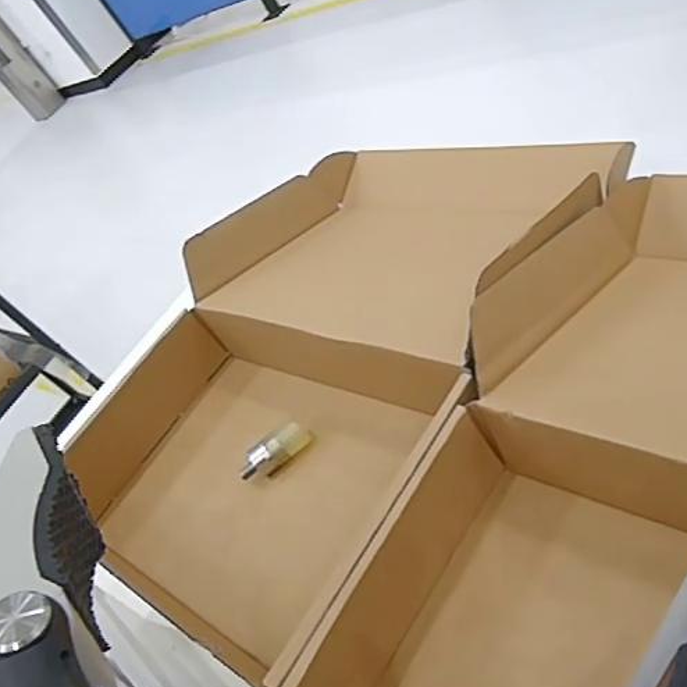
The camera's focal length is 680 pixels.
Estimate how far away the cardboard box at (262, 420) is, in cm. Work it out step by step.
Physical size ≈ 45.5 cm
Endpoints: (145, 596), (442, 152)
Apparent size = √((442 − 145)² + (596 − 152)²) = 534 px
Distance = focal length × physical size ÷ apparent size = 680 × 45.5 ÷ 534 = 57.9 cm
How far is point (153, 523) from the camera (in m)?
0.534
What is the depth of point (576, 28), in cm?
219.9
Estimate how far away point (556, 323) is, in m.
0.434
